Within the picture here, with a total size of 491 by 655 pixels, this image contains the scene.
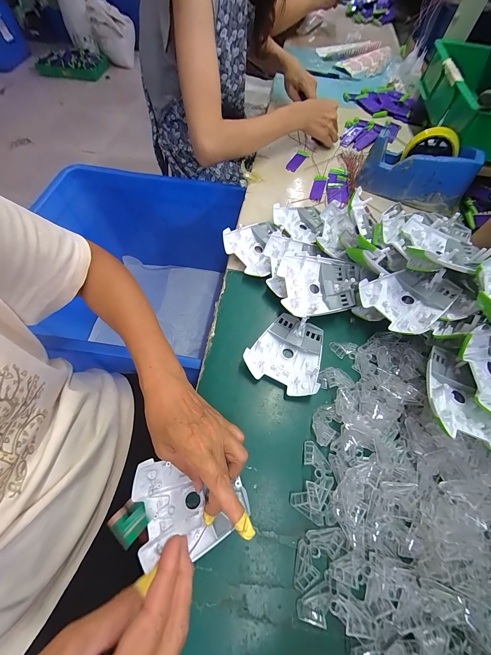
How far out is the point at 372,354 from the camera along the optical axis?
13.86 inches

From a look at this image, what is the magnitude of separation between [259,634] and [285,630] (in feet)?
0.08

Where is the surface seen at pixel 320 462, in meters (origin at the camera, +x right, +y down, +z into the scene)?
(0.088, 0.158, 0.290)

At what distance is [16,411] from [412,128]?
100.9cm

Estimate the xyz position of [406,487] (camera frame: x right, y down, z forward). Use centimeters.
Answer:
(16.9, 16.8, 25.9)

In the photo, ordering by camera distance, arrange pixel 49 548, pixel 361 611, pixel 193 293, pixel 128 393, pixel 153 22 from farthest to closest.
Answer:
pixel 193 293, pixel 153 22, pixel 128 393, pixel 49 548, pixel 361 611

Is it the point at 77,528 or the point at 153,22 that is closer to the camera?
the point at 77,528

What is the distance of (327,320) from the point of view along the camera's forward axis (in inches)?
15.03

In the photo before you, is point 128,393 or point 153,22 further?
point 153,22

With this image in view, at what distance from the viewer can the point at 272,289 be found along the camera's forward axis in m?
0.39

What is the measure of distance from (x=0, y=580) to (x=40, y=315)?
276 millimetres

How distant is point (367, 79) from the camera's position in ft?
2.67

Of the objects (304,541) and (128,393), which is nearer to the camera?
(304,541)

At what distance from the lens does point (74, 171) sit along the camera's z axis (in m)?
0.62

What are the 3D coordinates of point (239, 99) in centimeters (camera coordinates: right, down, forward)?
(-1.6, -56.6, 61.4)

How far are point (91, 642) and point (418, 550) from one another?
281 millimetres

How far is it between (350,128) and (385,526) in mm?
838

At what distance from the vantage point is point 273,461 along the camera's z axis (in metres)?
0.29

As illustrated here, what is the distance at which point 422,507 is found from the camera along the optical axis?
258 mm

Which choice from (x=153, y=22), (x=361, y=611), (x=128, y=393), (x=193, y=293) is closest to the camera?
(x=361, y=611)

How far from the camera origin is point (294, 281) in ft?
1.21

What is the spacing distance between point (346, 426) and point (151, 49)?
79.8cm

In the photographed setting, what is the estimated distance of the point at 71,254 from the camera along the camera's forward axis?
0.30 m
